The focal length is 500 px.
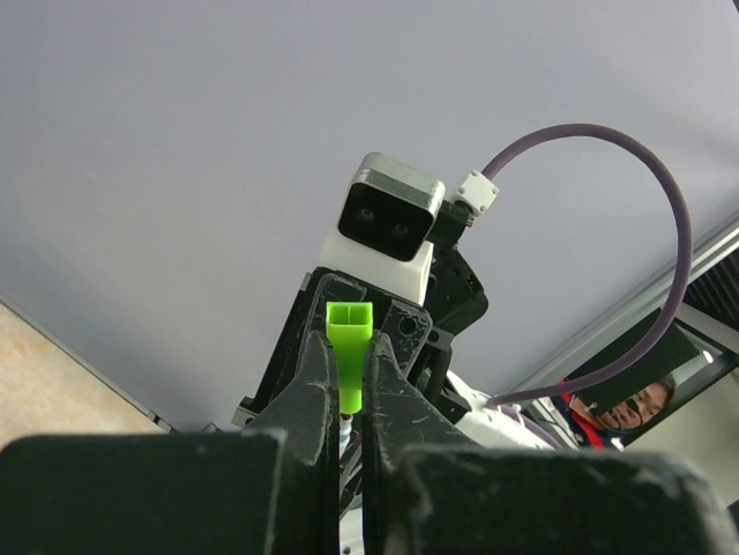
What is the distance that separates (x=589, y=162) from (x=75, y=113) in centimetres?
68.7

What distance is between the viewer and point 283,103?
25.00 inches

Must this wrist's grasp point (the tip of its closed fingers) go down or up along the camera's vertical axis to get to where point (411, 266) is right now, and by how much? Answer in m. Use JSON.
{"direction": "up", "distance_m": 0.025}

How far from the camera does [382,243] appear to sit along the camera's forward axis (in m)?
0.246

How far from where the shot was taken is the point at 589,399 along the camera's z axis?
37.70 inches

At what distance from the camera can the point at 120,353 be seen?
714 millimetres

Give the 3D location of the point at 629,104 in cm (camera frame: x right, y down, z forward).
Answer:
(35.7, -23.7, 69.1)

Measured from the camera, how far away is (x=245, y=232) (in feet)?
2.248

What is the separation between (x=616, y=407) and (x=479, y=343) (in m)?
0.382

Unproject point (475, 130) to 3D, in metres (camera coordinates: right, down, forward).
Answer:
(0.142, -0.198, 0.676)

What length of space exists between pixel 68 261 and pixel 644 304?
2.785ft

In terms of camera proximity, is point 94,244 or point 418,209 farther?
point 94,244

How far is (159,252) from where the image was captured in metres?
0.678

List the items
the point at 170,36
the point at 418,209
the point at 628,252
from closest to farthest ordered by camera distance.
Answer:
the point at 418,209
the point at 170,36
the point at 628,252

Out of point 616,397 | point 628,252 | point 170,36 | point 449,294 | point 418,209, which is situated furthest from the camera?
point 616,397

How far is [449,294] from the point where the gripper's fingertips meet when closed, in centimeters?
18.2

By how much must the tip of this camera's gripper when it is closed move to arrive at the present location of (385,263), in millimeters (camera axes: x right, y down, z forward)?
(12, -27, 103)

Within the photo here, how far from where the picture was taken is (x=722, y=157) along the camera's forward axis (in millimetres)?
736

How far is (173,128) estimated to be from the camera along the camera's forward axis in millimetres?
628

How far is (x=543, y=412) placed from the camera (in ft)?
3.304

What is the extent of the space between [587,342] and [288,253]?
1.599 ft

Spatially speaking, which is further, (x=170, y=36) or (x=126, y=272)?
(x=126, y=272)

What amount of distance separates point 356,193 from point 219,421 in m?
0.162

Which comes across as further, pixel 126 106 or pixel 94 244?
pixel 94 244

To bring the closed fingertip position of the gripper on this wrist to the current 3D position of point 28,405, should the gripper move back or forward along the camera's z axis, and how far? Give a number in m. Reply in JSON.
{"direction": "forward", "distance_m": 0.375}

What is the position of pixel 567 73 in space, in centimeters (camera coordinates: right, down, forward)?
(26.2, -27.0, 66.6)
